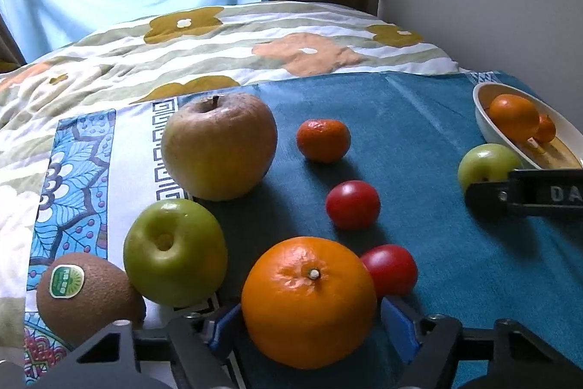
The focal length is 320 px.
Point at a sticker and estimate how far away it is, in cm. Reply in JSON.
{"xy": [66, 284], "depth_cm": 11.6}
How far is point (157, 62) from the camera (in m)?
0.689
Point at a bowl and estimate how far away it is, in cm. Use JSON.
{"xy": [573, 144], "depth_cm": 30.8}
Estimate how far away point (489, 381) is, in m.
0.060
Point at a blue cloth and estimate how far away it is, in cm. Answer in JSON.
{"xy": [537, 272], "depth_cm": 19.9}
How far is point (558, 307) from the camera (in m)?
0.182
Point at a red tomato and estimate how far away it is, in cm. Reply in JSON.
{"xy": [353, 204], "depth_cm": 18.8}
